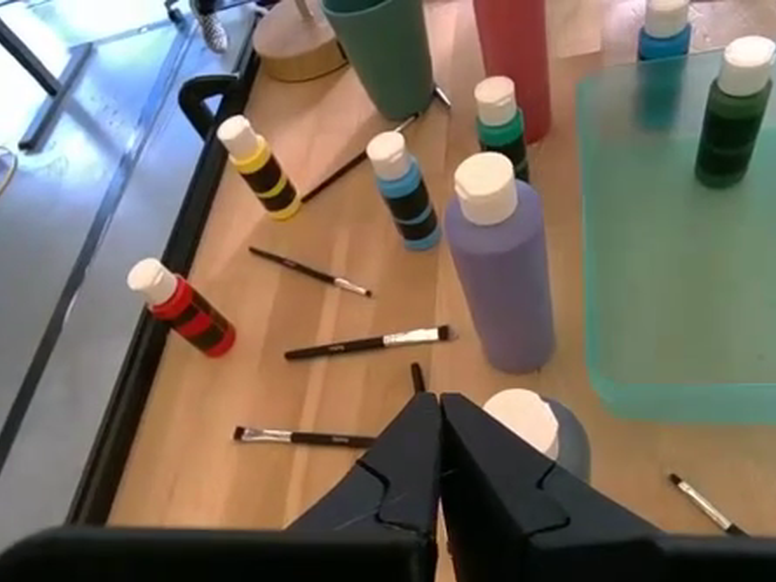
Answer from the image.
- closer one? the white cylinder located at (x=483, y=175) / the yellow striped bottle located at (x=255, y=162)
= white cylinder
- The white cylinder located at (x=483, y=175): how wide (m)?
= 0.026
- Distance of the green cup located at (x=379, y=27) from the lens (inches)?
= 17.9
